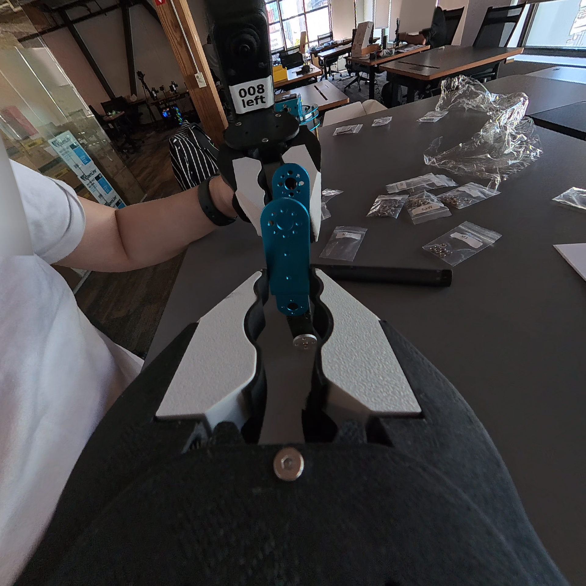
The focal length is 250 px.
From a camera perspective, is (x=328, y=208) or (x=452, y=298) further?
(x=328, y=208)

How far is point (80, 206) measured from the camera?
300 mm

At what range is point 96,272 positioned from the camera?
8.306 feet

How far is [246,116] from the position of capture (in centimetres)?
24.7

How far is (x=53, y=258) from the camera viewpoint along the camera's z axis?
0.294 metres

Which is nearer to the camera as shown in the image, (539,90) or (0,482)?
(0,482)

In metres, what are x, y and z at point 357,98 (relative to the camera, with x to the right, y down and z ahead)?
(1.232, -3.695, 4.669)

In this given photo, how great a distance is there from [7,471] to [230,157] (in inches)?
11.09

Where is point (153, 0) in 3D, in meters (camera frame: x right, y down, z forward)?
(-1.351, -2.822, 2.374)

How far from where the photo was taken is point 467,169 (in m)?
0.346

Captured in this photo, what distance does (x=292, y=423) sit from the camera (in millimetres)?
174

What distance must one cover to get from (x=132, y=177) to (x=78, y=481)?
4.525 meters

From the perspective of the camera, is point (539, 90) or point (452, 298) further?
point (539, 90)

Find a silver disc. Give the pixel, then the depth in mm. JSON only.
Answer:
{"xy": [303, 342], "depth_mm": 206}

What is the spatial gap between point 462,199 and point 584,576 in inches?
12.74

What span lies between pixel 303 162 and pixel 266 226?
121 mm

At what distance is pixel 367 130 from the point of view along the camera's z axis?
556 mm

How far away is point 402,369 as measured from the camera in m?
0.075

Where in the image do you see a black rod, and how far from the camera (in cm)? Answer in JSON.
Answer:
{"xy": [387, 275], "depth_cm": 23.6}
